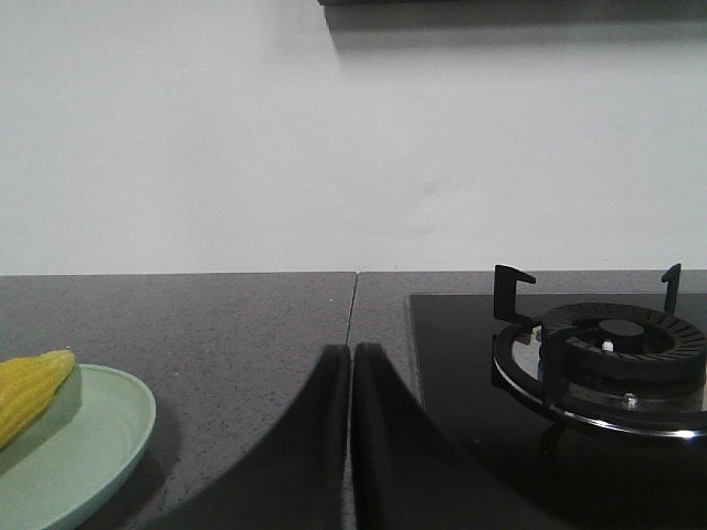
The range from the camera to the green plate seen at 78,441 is 34.2cm.
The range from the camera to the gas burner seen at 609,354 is 36.7cm.
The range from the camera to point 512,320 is 48.0cm.
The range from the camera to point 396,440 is 7.8cm.
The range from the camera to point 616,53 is 60.7cm.
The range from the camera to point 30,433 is 35.0cm.
